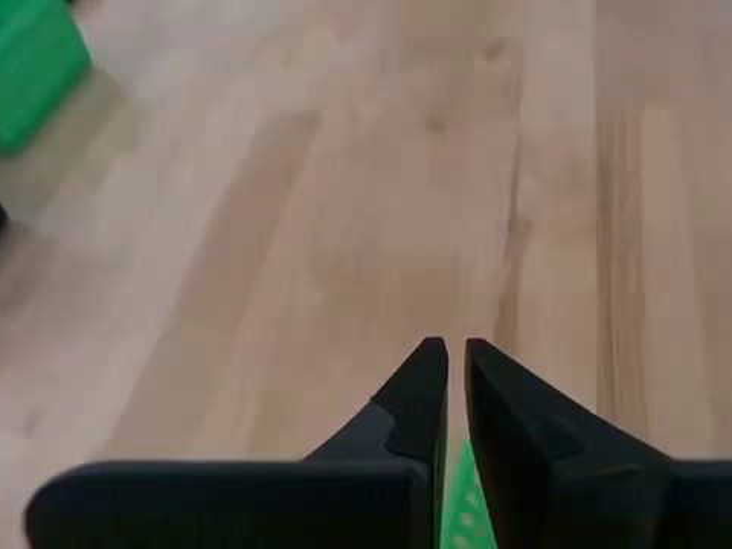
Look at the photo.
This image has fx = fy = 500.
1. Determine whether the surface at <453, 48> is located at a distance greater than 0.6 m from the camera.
No
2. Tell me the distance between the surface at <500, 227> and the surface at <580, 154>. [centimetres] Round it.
Close to 7 cm.
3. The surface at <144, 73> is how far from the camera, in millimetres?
Looks like 448 mm.
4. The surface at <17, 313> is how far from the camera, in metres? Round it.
0.33 m or so.
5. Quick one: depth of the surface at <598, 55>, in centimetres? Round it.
The depth is 33 cm.
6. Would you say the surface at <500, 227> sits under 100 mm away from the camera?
No
